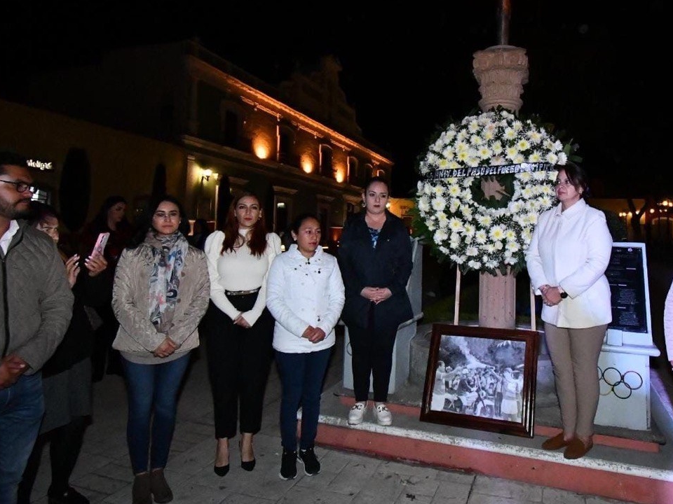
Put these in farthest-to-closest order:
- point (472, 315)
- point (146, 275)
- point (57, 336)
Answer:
1. point (472, 315)
2. point (146, 275)
3. point (57, 336)

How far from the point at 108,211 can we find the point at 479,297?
3.94 meters

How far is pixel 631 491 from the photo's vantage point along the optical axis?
11.2 feet

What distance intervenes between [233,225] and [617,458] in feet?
10.8

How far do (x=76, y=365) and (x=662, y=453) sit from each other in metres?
4.16

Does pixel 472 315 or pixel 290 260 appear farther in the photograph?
pixel 472 315

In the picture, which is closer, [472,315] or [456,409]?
[456,409]

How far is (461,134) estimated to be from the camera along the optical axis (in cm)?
444

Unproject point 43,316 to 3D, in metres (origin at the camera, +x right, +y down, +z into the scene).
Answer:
(-1.53, 0.34, 2.71)

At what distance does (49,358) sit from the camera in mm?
2847

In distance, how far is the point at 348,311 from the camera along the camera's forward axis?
4.05 m

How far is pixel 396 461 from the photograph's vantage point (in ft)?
13.3

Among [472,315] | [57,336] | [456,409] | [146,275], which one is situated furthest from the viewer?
[472,315]

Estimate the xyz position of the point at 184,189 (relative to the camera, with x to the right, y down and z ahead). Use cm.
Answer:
(-632, -262, 2133)

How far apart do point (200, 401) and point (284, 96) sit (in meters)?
24.7

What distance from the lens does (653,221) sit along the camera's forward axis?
53.0 meters

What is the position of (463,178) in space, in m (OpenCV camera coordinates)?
(1.12, -0.66, 4.41)

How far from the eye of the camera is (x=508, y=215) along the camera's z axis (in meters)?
4.28

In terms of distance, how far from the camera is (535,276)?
366 cm

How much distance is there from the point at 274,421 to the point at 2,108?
13046mm

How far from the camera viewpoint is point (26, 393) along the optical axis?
2.63 metres

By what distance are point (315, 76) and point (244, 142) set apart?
9460mm

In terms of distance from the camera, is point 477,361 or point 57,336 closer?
point 57,336
